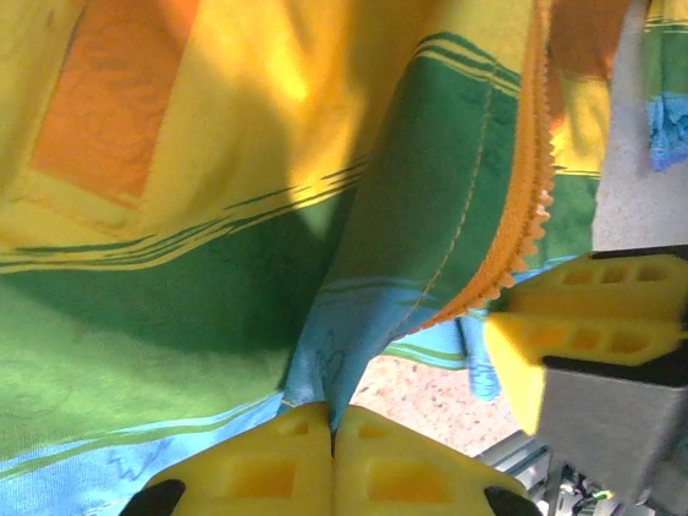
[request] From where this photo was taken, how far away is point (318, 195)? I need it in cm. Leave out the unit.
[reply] 15.1
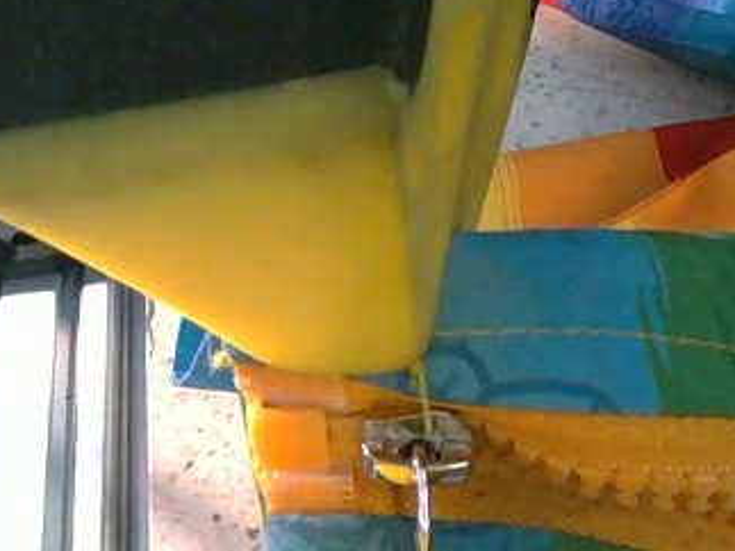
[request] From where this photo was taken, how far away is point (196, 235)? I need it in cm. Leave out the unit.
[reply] 6.4
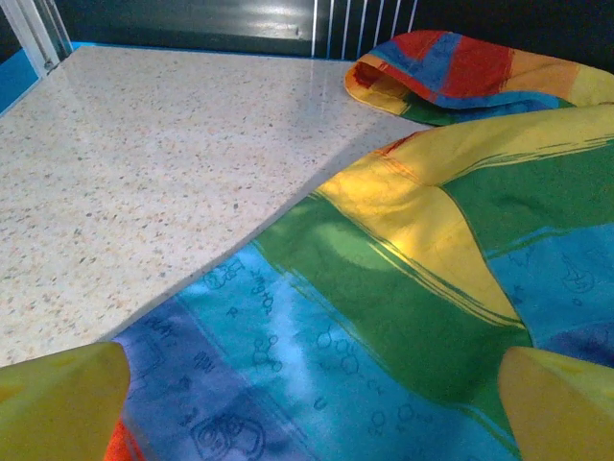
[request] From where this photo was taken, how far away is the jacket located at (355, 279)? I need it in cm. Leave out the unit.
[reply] 21.4
